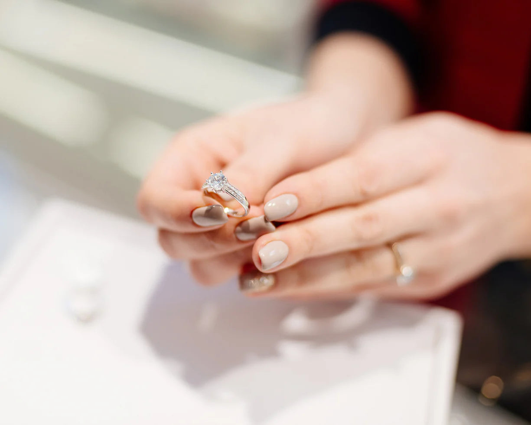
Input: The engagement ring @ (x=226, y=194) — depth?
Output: 25.9 cm
